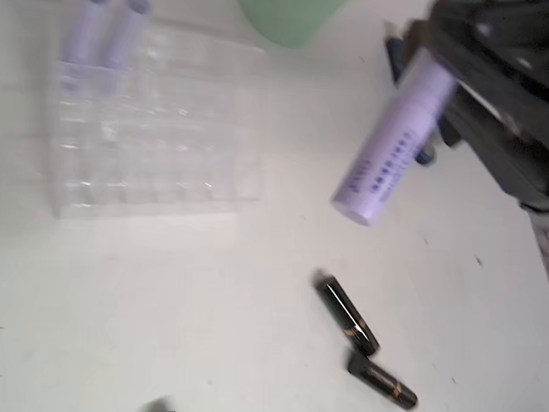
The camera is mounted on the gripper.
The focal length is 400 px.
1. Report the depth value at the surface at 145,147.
30.9 cm.
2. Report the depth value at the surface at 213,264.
32.1 cm.
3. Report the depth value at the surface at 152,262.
29.1 cm.
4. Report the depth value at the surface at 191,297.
30.2 cm.
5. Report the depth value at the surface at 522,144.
17.1 cm.
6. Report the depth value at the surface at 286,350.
34.1 cm.
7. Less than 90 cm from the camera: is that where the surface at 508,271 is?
Yes
